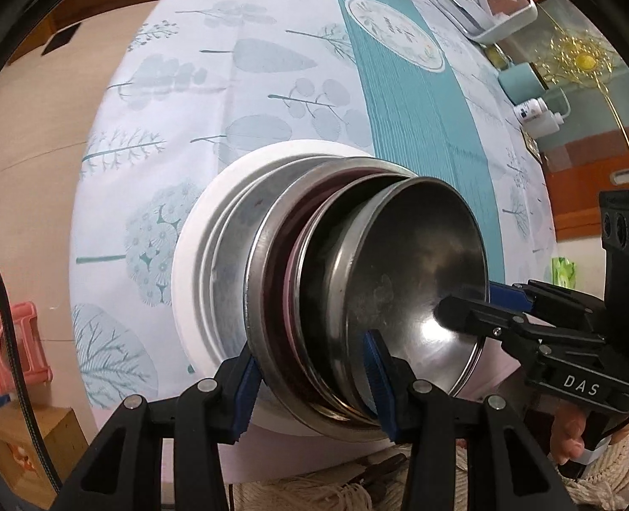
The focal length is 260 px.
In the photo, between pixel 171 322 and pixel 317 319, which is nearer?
pixel 317 319

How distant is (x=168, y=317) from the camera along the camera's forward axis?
14.9cm

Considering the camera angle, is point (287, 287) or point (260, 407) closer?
point (287, 287)

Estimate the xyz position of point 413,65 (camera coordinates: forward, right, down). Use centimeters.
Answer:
(28.6, 14.4, -28.2)

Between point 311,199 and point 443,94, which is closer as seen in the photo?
point 311,199

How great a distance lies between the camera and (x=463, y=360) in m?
0.13

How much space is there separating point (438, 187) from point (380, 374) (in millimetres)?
91

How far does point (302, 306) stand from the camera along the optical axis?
9.6 cm

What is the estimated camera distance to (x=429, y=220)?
0.13 meters

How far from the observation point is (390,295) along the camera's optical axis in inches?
5.45

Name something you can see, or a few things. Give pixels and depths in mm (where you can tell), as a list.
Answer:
- leaf-print tablecloth (229, 112): 180 mm
- small white bottle (533, 111)
- white tray (495, 16)
- white plate (196, 255): 143 mm
- teal cup (520, 81)
- steel bowl (415, 263): 140 mm

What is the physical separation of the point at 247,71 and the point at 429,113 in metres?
0.23

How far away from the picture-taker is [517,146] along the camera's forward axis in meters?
0.40

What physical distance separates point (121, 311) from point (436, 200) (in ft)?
0.67

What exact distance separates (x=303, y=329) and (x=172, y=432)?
6.1 centimetres

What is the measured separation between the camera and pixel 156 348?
143mm

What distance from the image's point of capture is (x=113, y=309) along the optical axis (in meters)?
0.13

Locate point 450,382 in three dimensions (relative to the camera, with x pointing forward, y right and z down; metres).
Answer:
(0.124, 0.081, 0.074)
